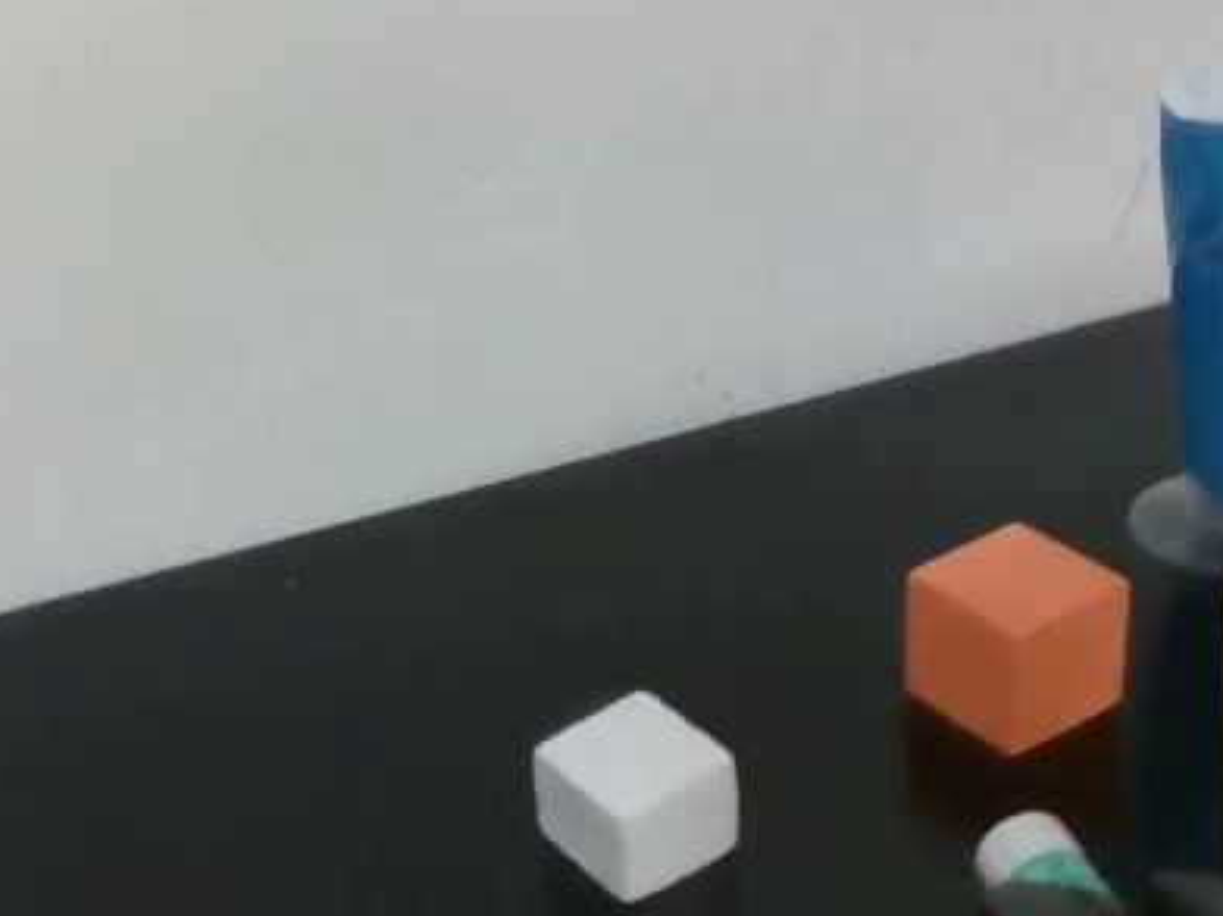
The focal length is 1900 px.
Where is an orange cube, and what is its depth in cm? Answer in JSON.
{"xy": [1014, 617], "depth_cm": 47.1}
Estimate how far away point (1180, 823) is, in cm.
45.3
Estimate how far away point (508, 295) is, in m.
0.620
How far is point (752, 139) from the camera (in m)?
0.624
